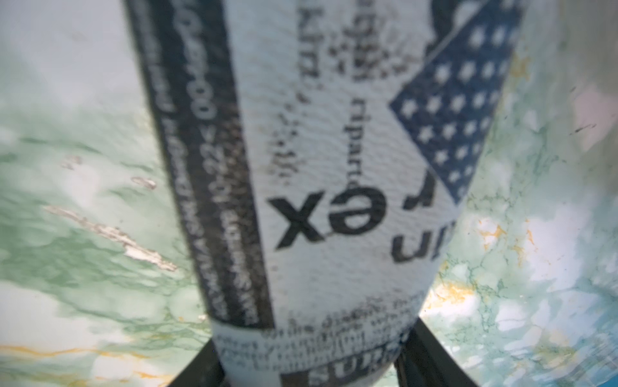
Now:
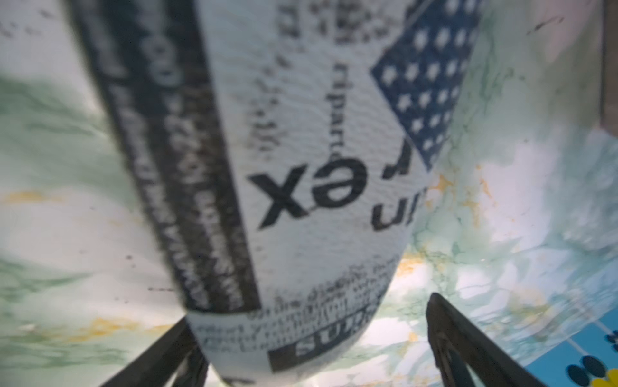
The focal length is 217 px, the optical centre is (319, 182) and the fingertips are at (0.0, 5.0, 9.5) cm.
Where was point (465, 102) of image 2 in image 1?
[522, 177]
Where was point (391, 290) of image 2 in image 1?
[444, 316]
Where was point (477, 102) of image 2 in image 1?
[530, 176]
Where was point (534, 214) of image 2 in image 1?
[568, 260]
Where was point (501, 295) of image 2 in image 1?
[534, 332]
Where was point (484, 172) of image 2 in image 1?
[530, 225]
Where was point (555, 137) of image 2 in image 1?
[587, 201]
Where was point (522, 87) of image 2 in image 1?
[564, 167]
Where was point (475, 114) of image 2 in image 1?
[528, 184]
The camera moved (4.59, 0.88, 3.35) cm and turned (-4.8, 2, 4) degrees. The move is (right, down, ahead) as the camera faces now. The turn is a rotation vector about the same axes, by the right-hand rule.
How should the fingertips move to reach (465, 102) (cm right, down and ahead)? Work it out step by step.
In image 1: (522, 177)
Lens distortion: small, but non-square pixels can throw off triangulation
Depth ≈ 8.0 cm
Right of the camera ≈ 5.4 cm
Down from the camera ≈ -2.8 cm
Offset = (right, down, depth) - fingertips = (5.4, -2.8, 8.0) - (0.0, 5.0, 9.5) = (5.4, -7.8, -1.5) cm
Between the fingers? no
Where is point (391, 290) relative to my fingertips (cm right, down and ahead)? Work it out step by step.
In image 1: (444, 316)
Lens distortion: small
Corrected for the turn = (444, 316) rotated by (4.8, -2, -4) degrees = (437, 282)
Disparity in x = 437 - 391 = 46 px
Pixels from centre = 437 - 319 = 118 px
Depth = (focal length × move right - pixels from centre × move ahead) / disparity = (217 × 4.59 - 118 × 3.35) / 46 = (996.03 - 395.3) / 46 = 600.73 / 46 = 13.1 cm
Right of the camera ≈ 4.4 cm
Down from the camera ≈ 6.1 cm
Offset = (right, down, depth) - fingertips = (4.4, 6.1, 13.1) - (0.0, 5.0, 9.5) = (4.4, 1.1, 3.6) cm
Between the fingers? no
